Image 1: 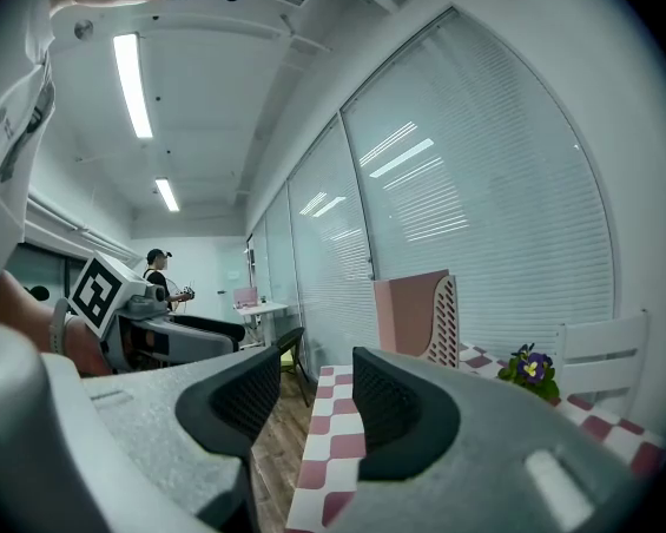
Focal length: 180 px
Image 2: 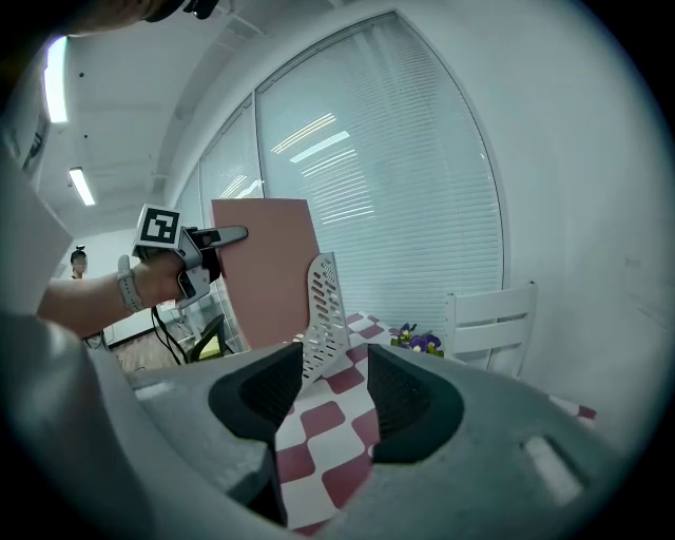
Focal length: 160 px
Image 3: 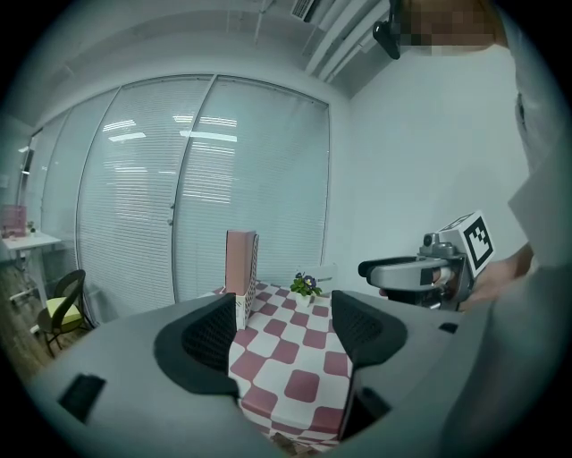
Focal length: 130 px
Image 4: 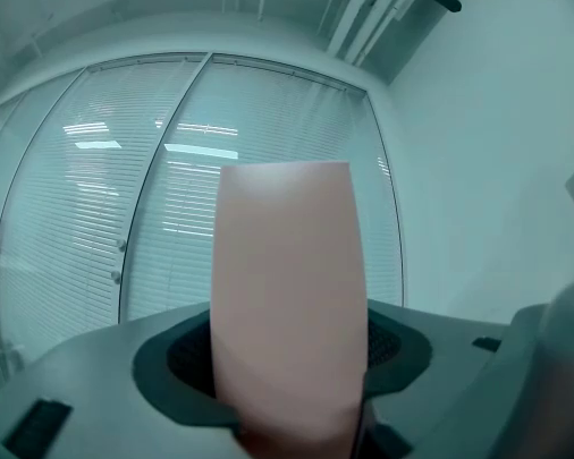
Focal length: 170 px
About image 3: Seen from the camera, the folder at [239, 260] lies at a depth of 0.38 m.
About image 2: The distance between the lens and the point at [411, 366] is 0.06 m.
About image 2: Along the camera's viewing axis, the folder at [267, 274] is 0.31 m out.
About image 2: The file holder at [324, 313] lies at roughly 0.41 m from the camera.
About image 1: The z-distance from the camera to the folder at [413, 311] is 0.40 m.
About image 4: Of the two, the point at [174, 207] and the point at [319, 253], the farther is the point at [174, 207].
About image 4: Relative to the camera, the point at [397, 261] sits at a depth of 0.69 m.
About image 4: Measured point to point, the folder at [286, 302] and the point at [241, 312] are 0.02 m apart.
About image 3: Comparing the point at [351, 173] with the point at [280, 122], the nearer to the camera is the point at [280, 122].
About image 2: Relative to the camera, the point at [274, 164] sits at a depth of 0.80 m.
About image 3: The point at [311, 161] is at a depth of 0.99 m.
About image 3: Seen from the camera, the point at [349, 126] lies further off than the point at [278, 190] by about 0.15 m.
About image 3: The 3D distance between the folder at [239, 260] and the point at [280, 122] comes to 1.07 m.
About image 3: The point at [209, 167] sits 0.77 m from the camera.
